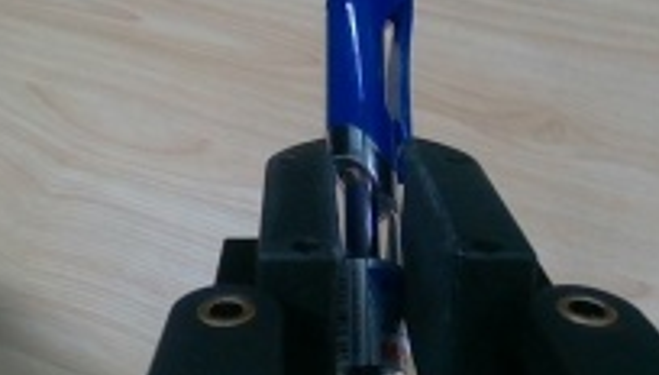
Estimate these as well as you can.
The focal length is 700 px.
The image puts the blue pen at 366,27 at a depth of 11.8 cm.
The point at 114,208 sits 27.8 cm from the camera.
As the crow flies, the blue pen at 366,27 to the point at 146,117 is 20.7 cm.
The distance between the lens and the point at 85,169 is 29.1 cm.
The point at 482,286 is at a depth of 7.5 cm.
When the point at 146,117 and the point at 650,266 are compared by distance to the camera, the closer is the point at 650,266.
